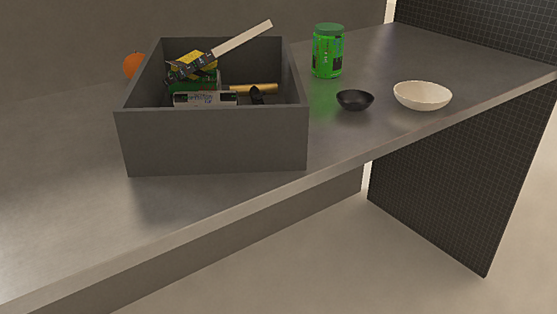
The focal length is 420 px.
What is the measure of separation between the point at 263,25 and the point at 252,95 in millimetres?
212

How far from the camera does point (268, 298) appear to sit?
1.531m

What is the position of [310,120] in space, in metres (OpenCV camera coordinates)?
(0.068, -0.078, 0.889)

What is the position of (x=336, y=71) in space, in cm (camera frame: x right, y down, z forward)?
(14.8, -21.7, 107.7)

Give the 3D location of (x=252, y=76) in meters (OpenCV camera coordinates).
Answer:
(-0.063, -0.198, 1.036)

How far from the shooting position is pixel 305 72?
112.7 centimetres

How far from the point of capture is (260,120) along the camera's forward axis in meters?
0.669

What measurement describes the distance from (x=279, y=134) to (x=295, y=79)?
0.132m

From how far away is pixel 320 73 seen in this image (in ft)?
3.536

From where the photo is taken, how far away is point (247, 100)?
3.159ft

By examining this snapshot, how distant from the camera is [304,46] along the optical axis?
1.324 m

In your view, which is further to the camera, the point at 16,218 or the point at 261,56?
the point at 261,56

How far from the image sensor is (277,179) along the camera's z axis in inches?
27.68

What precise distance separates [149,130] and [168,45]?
0.389 m

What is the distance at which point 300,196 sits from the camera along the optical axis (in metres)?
1.829

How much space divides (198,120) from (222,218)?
156 mm

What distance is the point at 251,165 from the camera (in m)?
0.712

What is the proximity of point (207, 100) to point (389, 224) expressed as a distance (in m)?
1.282

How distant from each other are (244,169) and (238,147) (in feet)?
0.148
